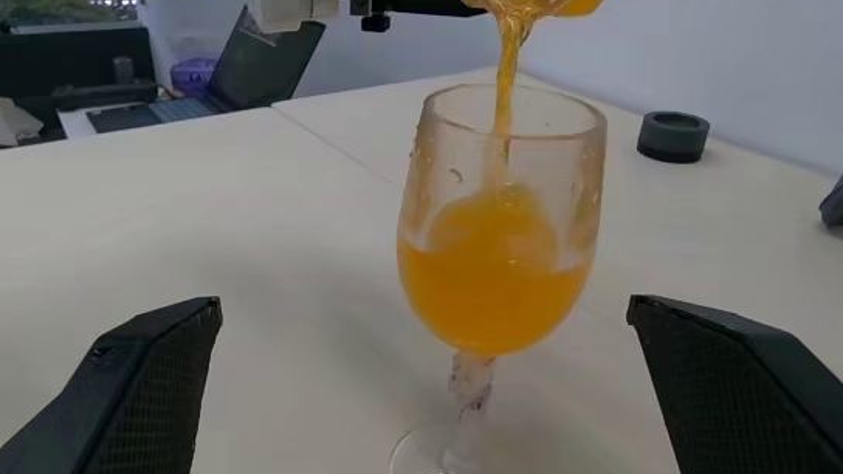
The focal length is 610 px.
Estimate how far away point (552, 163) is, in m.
0.187
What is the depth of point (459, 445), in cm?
27.8
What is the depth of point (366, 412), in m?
0.310
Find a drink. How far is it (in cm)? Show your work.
Location: (487, 281)
Edges: (422, 319), (554, 231)
Size in pixels = √((554 − 422)² + (319 − 231)²) = 159 px
Physical size ≈ 5.6 cm
Depth = focal length × physical size / size in pixels = 610 × 5.6 / 159 = 21.5 cm
